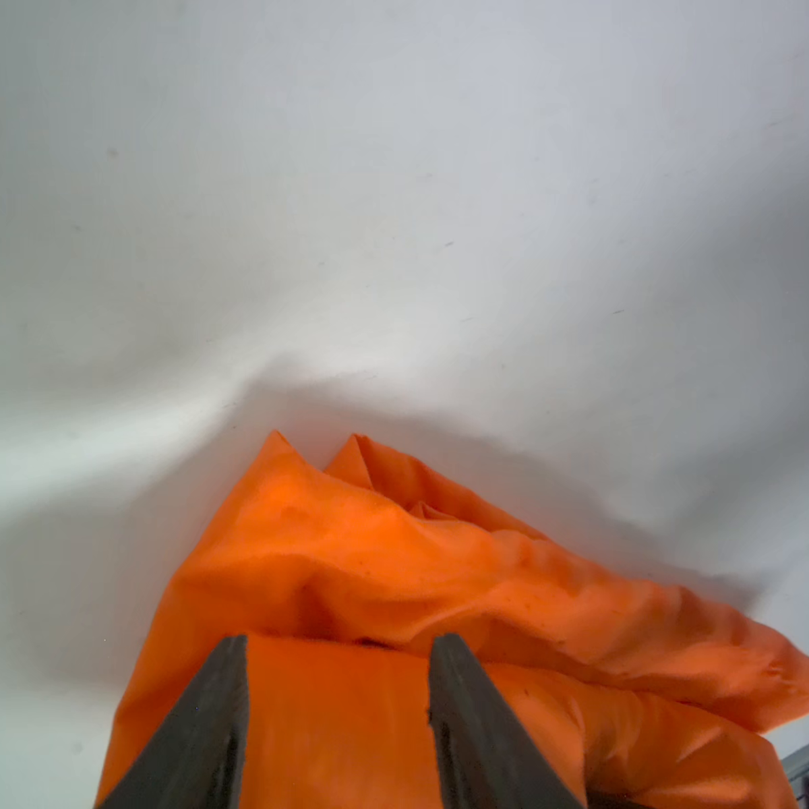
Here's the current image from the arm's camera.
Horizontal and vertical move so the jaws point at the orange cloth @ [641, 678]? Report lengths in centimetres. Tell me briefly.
You'd go 13.2 cm to the right and 10.7 cm down.
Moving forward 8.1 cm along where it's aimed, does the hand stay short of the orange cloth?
no
